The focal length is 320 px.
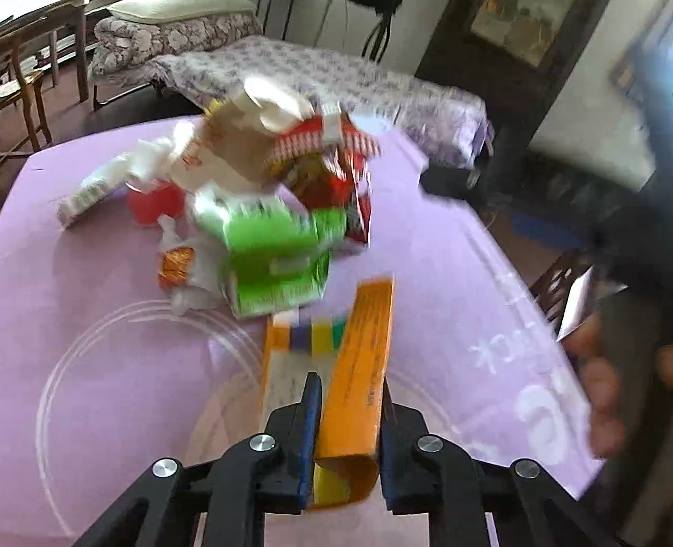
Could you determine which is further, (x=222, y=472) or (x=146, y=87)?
(x=146, y=87)

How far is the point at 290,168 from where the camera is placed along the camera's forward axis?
0.18m

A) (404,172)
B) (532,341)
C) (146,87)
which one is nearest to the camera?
(532,341)

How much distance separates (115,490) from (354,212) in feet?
0.68

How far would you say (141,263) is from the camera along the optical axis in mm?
173

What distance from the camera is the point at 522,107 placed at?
1049mm

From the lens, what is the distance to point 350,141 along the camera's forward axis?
0.553ft

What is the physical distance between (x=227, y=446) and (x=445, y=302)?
162 mm

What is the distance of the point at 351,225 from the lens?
0.20m

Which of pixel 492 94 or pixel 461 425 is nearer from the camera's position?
pixel 461 425

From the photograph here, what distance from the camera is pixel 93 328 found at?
5.47 inches

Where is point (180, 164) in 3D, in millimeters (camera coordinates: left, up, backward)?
(99, 71, -179)

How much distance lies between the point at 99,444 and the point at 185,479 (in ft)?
0.30

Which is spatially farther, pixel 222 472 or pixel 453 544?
pixel 222 472

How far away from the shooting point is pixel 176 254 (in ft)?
0.53

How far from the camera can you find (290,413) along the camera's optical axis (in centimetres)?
9.0

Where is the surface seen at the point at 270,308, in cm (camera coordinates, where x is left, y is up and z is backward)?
(3.5, -1.8, -16.4)

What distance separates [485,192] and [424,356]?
110 mm

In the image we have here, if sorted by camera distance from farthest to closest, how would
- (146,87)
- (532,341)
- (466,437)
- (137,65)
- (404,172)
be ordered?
1. (146,87)
2. (137,65)
3. (404,172)
4. (532,341)
5. (466,437)

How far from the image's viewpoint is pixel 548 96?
37.28 inches

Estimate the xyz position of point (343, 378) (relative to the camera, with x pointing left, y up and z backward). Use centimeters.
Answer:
(-0.2, -3.5, -10.4)

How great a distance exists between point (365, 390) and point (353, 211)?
5.08 inches

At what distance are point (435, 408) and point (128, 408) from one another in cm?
16.1
